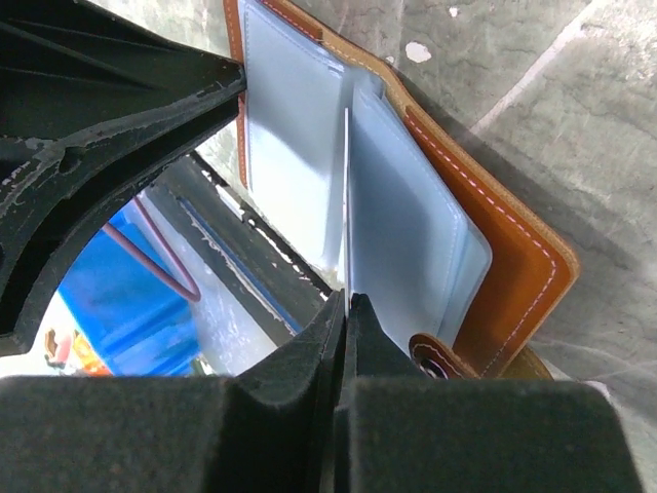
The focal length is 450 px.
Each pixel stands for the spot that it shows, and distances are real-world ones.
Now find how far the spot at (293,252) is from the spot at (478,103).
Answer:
~15.2 cm
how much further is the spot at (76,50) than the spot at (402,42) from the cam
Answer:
~3.5 cm
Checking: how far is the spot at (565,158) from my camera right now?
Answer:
~9.5 cm
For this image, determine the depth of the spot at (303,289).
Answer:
~25.6 cm
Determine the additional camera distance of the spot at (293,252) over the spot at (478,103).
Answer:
~13.6 cm
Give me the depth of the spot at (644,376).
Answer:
~10.5 cm
